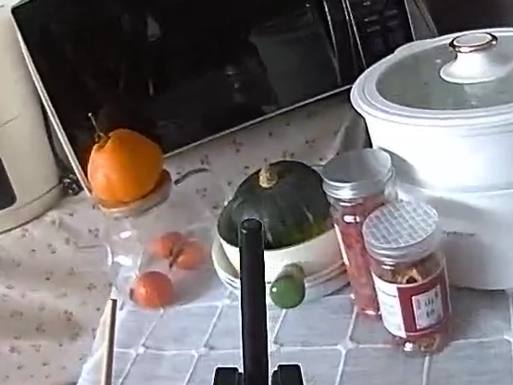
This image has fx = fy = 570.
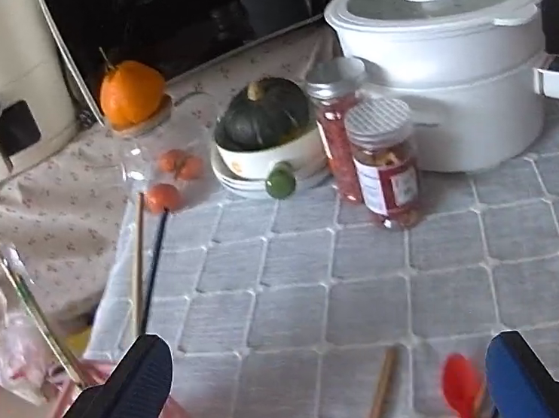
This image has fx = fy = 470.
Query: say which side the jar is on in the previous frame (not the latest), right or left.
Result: right
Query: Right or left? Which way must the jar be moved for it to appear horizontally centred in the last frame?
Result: left
